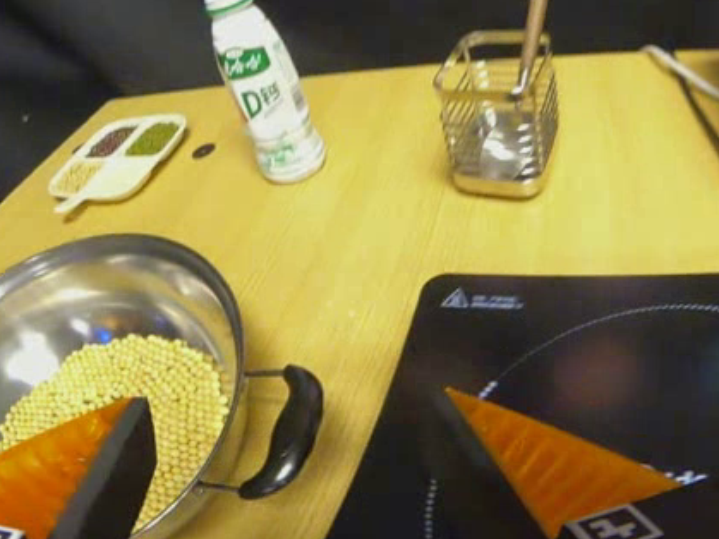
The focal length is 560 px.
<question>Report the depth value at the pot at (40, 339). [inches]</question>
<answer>14.2 in</answer>
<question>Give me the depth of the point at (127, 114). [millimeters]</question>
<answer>742 mm</answer>
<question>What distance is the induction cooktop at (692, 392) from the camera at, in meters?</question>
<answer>0.224 m</answer>
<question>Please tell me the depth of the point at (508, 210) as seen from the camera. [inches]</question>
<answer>16.3 in</answer>
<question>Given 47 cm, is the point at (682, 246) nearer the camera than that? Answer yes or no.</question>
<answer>Yes</answer>
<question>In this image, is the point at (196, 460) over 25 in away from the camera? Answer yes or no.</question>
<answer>No</answer>
